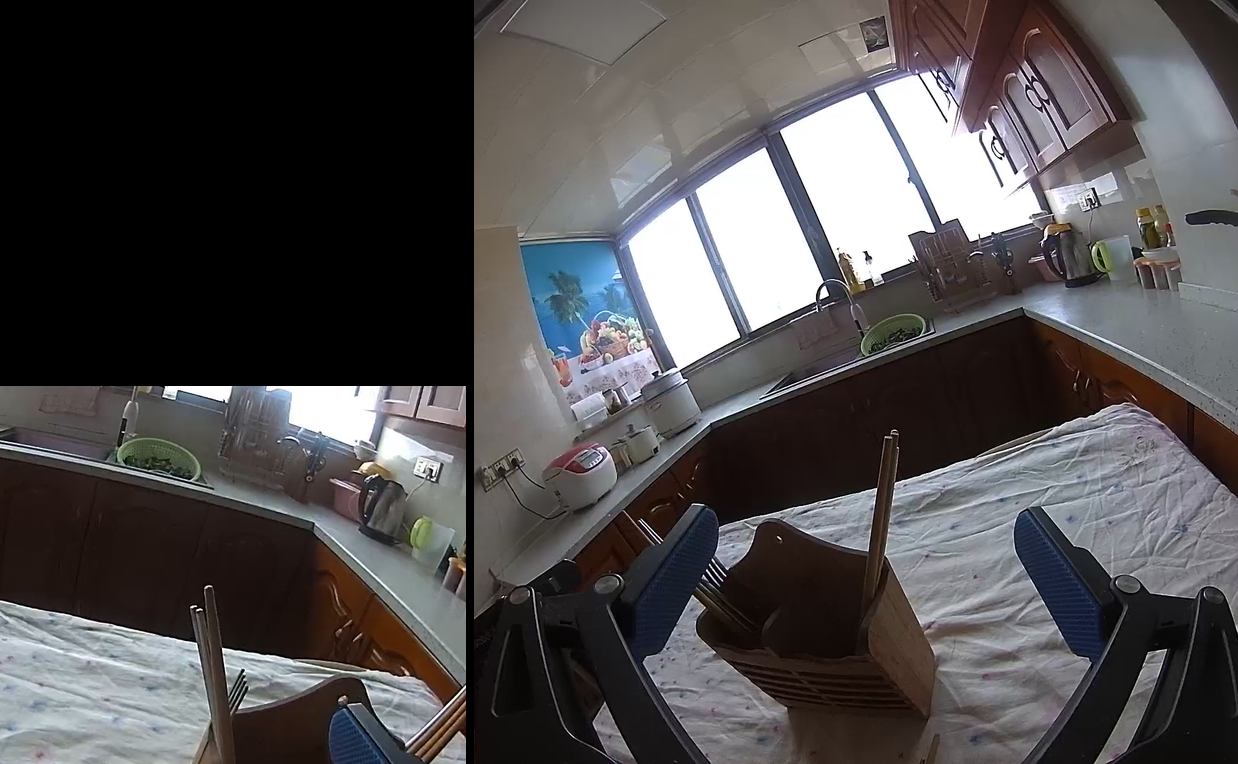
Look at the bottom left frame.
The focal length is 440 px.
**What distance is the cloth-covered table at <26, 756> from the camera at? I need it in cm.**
31.8 cm.

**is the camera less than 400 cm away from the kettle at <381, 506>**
Yes.

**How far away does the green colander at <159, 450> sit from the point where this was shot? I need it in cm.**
163.7 cm.

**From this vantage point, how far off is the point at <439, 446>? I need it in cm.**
166.6 cm.

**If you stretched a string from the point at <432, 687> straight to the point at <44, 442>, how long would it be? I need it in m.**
1.522 m.

